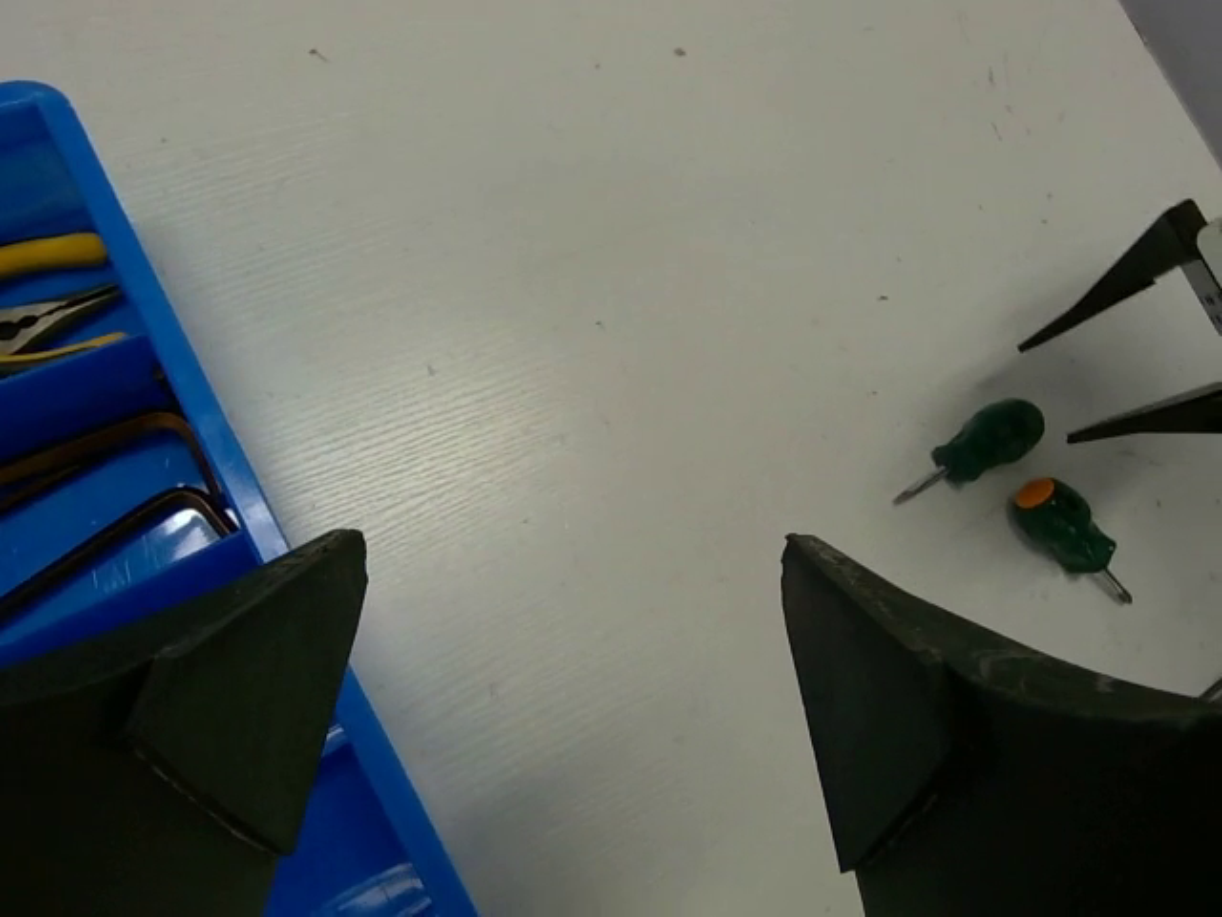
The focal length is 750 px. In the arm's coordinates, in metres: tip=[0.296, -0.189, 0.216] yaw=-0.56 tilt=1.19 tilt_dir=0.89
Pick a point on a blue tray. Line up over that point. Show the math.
Blue tray: at (371, 858)
Where the gripper would land: (454, 623)
Error right in the image ~ -0.028 m
Error up in the image ~ -0.096 m
Image right, in the arm's axes = (cos(yaw), sin(yaw)) = (cos(-0.56), sin(-0.56)) = (0.847, -0.531)
Image up, in the arm's axes = (-sin(yaw), cos(yaw)) = (0.531, 0.847)
Move = error right * image right + error up * image up = -0.028 * (0.847, -0.531) + (-0.096) * (0.531, 0.847) = (-0.075, -0.066) m
Target = tip + move = (0.296, -0.189) + (-0.075, -0.066) = (0.221, -0.255) m
Distance to move = sqrt((-0.075)**2 + (-0.066)**2) = 0.100 m
Lined up before the move (within 0.02 m)? 0.100 >= 0.02, so no
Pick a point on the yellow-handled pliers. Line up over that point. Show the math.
Yellow-handled pliers: at (79, 249)
Where the gripper would land: (454, 623)
Error right in the image ~ -0.169 m
Error up in the image ~ 0.149 m
Image right, in the arm's axes = (cos(yaw), sin(yaw)) = (cos(-0.56), sin(-0.56)) = (0.847, -0.531)
Image up, in the arm's axes = (-sin(yaw), cos(yaw)) = (0.531, 0.847)
Move = error right * image right + error up * image up = -0.169 * (0.847, -0.531) + 0.149 * (0.531, 0.847) = (-0.064, 0.216) m
Target = tip + move = (0.296, -0.189) + (-0.064, 0.216) = (0.232, 0.027) m
Distance to move = sqrt((-0.064)**2 + 0.216**2) = 0.225 m
Lined up before the move (within 0.02 m)? 0.225 >= 0.02, so no
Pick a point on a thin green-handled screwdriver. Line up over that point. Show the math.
Thin green-handled screwdriver: at (1051, 511)
Where the gripper would land: (454, 623)
Error right in the image ~ 0.315 m
Error up in the image ~ 0.066 m
Image right, in the arm's axes = (cos(yaw), sin(yaw)) = (cos(-0.56), sin(-0.56)) = (0.847, -0.531)
Image up, in the arm's axes = (-sin(yaw), cos(yaw)) = (0.531, 0.847)
Move = error right * image right + error up * image up = 0.315 * (0.847, -0.531) + 0.066 * (0.531, 0.847) = (0.302, -0.111) m
Target = tip + move = (0.296, -0.189) + (0.302, -0.111) = (0.598, -0.300) m
Distance to move = sqrt(0.302**2 + (-0.111)**2) = 0.322 m
Lined up before the move (within 0.02 m)? 0.322 >= 0.02, so no
